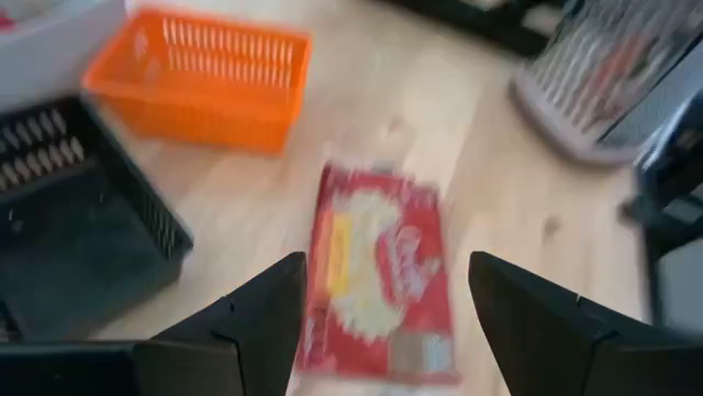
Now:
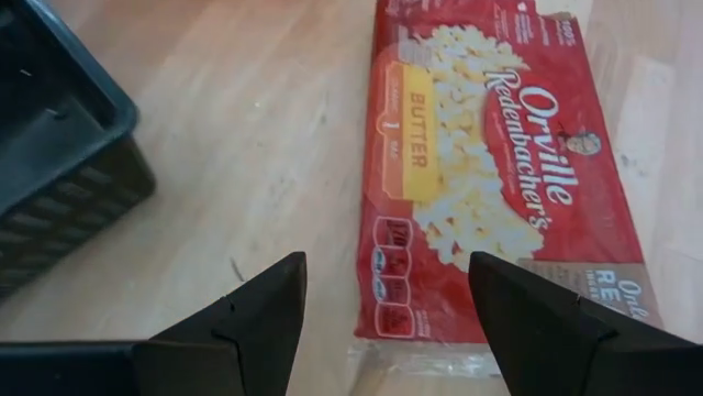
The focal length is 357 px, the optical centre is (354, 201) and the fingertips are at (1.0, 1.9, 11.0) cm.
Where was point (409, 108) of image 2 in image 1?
[334, 240]
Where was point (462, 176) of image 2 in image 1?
[360, 282]
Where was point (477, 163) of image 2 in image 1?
[369, 275]
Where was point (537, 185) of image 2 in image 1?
[402, 289]
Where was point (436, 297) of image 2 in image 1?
[340, 349]
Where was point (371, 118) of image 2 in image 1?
[313, 245]
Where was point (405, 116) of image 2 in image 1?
[332, 245]
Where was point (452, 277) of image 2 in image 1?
[351, 338]
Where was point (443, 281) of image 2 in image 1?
[346, 339]
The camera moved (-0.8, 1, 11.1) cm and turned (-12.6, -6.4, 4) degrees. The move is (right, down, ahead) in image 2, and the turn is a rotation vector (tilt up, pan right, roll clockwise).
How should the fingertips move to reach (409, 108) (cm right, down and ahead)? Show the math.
Same point in image 1: (334, 240)
Lens distortion: small
Without the rotation = (334, 240) rotated by (12.6, 6.4, -4) degrees = (374, 161)
Shift in y = 161 - 108 = 53 px
Pixels from centre = 161 - 201 = -40 px
Depth = (focal length * move down - pixels from centre * move ahead) / shift = (357 * 1 - (-40) * 11.1) / 53 = (357 - (-444)) / 53 = 801 / 53 = 15.1 cm
Right of the camera = (x - centre x) * depth / focal length = (409 - 354) * 15.1 / 357 = 2.3 cm
Down from the camera = (y - centre y) * depth / focal length = (108 - 201) * 15.1 / 357 = -3.9 cm
From the fingertips = (right, down, depth) - fingertips = (2.3, -3.9, 15.1) - (1.0, 1.9, 11.0) = (1.3, -5.8, 4.1) cm
Is that point where the fingertips would close? no
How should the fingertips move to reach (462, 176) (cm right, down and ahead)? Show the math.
Same point in image 1: (360, 282)
Lens distortion: small
Without the rotation = (360, 282) rotated by (12.6, 6.4, -4) degrees = (402, 200)
Shift in x = 402 - 462 = -60 px
Pixels from centre = 402 - 354 = 48 px
Depth = (focal length * move right - pixels from centre * move ahead) / shift = (357 * (-0.8) - 48 * 11.1) / (-60) = (-285.6 - 532.8) / (-60) = -818.4 / (-60) = 13.6 cm
Right of the camera = (x - centre x) * depth / focal length = (462 - 354) * 13.6 / 357 = 4.1 cm
Down from the camera = (y - centre y) * depth / focal length = (176 - 201) * 13.6 / 357 = -1.0 cm
From the fingertips = (right, down, depth) - fingertips = (4.1, -1.0, 13.6) - (1.0, 1.9, 11.0) = (3.1, -2.9, 2.6) cm
Is that point where the fingertips would close? no
